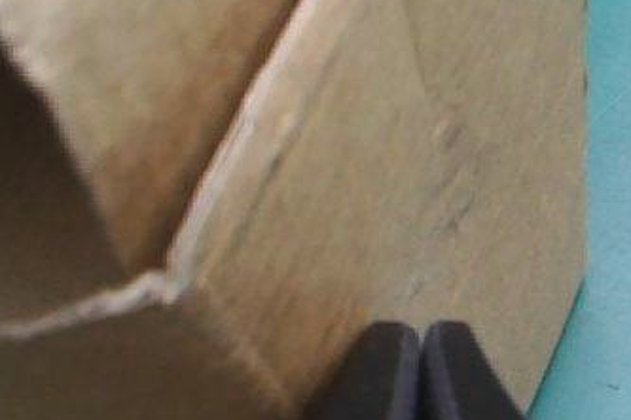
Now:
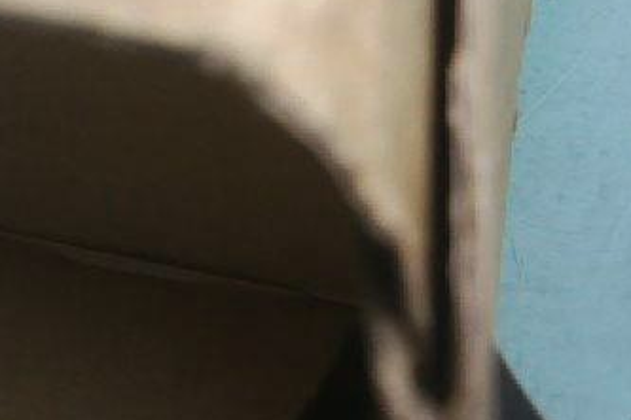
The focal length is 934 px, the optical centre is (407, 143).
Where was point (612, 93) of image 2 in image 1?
out of view
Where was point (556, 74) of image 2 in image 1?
out of view
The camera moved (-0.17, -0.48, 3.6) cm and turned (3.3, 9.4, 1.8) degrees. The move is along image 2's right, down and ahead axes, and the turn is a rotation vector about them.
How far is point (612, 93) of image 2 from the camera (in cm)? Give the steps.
Match in image 1: out of view, so can't triangulate
Depth ≈ 28.7 cm
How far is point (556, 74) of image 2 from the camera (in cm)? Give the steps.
Match in image 1: out of view, so can't triangulate
Depth ≈ 29.2 cm
